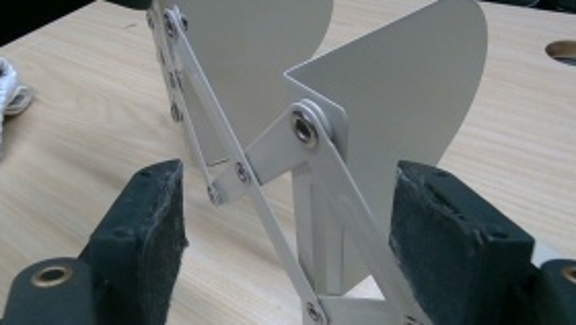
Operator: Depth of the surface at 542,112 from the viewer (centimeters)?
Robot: ~35.9 cm.
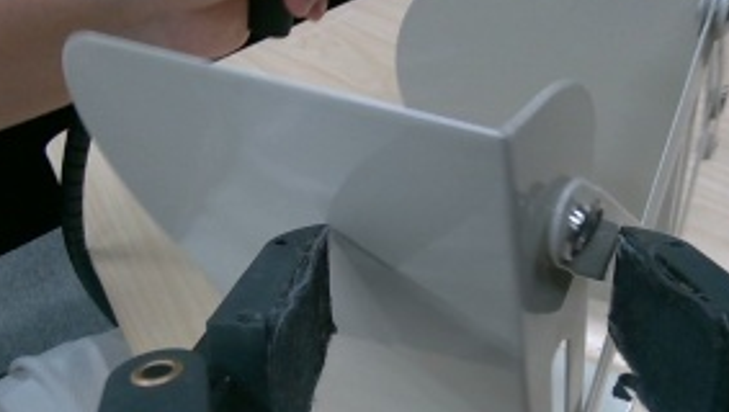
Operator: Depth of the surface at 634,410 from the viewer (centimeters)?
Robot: ~20.2 cm.
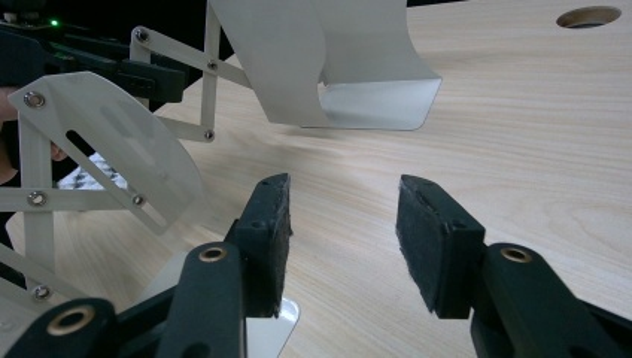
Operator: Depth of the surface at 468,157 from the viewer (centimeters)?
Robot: ~24.5 cm.
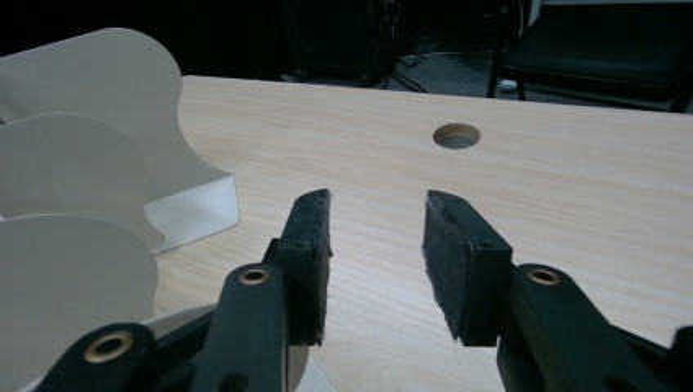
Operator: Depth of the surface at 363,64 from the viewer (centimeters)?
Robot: ~172.6 cm.
